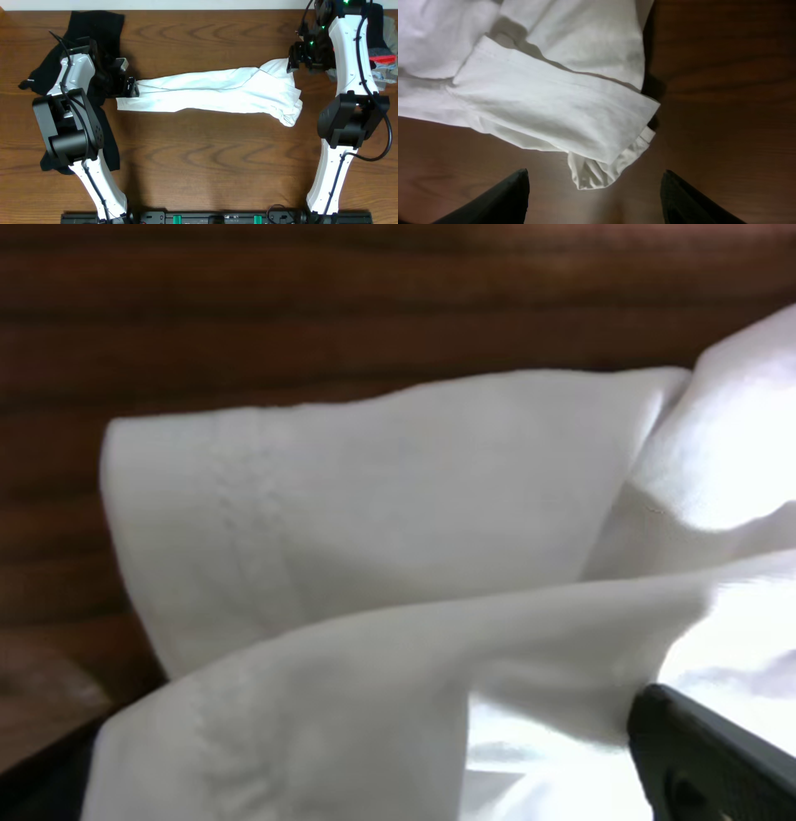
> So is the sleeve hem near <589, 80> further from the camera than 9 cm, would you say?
Yep
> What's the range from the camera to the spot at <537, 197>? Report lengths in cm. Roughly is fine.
32 cm
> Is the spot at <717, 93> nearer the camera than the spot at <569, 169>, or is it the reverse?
The spot at <717, 93>
